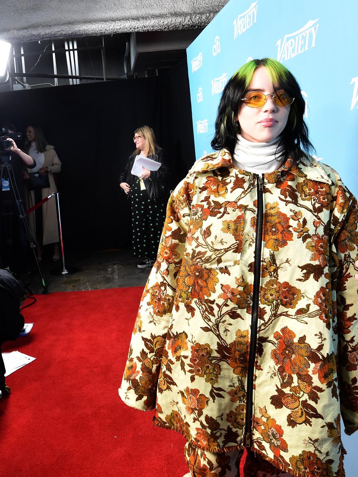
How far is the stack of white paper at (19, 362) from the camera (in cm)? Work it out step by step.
Endpoints: (2, 358), (35, 358)
Physical size ≈ 21.8 cm
Size in the image = 35 - 2 = 33 px
Focal length ≈ 410 px
Depth = focal length × physical size / size in the image = 410 × 21.8 / 33 = 270.8 cm
